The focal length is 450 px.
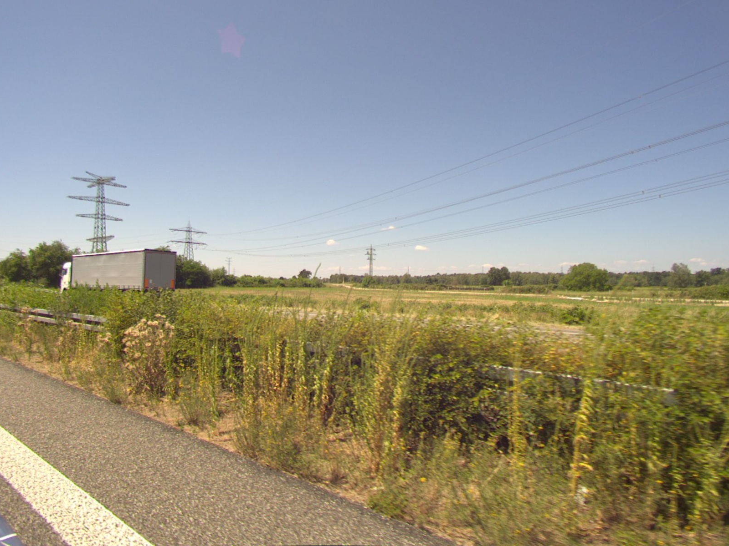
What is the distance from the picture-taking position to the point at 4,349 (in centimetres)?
881

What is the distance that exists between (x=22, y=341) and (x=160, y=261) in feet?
69.7

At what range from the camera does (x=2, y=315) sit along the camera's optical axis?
1115 centimetres

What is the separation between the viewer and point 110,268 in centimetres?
3502

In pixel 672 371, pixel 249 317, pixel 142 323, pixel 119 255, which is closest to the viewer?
pixel 672 371

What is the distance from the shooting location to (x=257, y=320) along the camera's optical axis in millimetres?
5998

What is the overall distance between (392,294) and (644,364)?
62.2 inches

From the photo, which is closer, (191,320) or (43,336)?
(191,320)

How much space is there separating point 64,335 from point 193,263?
78.9ft

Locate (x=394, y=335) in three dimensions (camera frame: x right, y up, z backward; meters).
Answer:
(0.93, -1.91, -14.46)

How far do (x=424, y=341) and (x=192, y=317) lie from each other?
7409 millimetres

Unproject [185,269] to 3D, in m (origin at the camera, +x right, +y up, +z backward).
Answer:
(-12.99, 0.22, -32.06)

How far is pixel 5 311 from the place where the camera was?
1190 cm

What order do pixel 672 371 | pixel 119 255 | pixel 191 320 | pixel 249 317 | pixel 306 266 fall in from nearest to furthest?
pixel 672 371
pixel 306 266
pixel 249 317
pixel 191 320
pixel 119 255

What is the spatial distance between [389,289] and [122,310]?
5.26 m

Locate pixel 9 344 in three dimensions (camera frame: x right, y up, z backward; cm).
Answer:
(-803, -158, -974)

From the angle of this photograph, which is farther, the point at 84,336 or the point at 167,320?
the point at 84,336

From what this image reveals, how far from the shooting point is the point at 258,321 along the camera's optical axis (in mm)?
6292

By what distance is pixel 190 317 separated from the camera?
21.5 feet

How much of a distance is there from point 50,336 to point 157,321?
4658 mm

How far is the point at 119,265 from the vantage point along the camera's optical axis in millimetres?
34164

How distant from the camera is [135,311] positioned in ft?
24.5

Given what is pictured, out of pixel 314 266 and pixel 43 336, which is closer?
pixel 314 266
